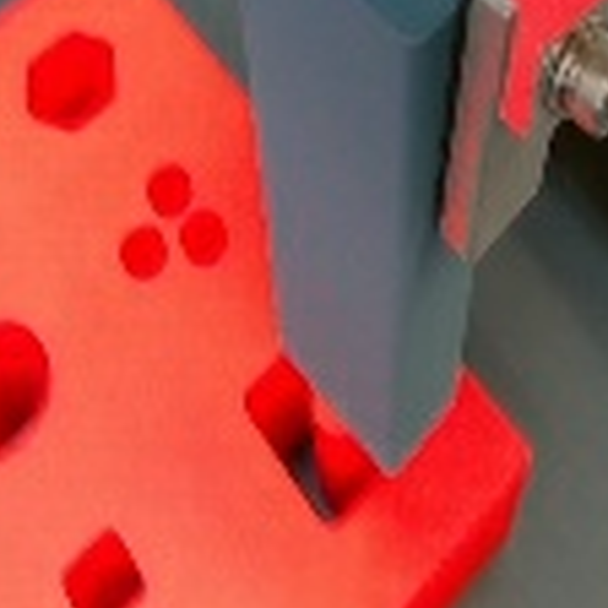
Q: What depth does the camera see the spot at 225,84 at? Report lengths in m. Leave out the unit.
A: 0.308
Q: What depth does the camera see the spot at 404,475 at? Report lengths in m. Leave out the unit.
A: 0.246
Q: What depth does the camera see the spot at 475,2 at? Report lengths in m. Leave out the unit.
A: 0.107
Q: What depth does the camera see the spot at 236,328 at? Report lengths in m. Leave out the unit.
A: 0.269
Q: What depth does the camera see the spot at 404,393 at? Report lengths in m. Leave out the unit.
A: 0.166
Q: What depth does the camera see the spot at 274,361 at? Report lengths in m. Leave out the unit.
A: 0.264
